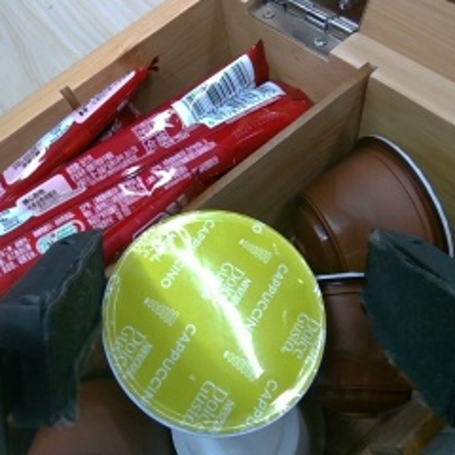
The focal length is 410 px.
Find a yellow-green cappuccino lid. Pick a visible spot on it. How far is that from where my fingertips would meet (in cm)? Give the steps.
Where the fingertips would meet: at (230, 251), depth ≈ 11.2 cm
Yellow-green cappuccino lid: at (215, 304), depth ≈ 9.7 cm
Forward = object depth - fingertip depth = 9.7 - 11.2 = -1.5 cm
Right of the fingertips ≈ -0.5 cm
Down from the fingertips ≈ 1.2 cm
Straight-line distance = √(forward² + right² + down²) = √((-1.5)² + (-0.5)² + 1.2²) = 2.0 cm
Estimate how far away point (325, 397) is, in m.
0.109
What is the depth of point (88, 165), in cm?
13.1
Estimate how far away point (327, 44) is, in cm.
12.9
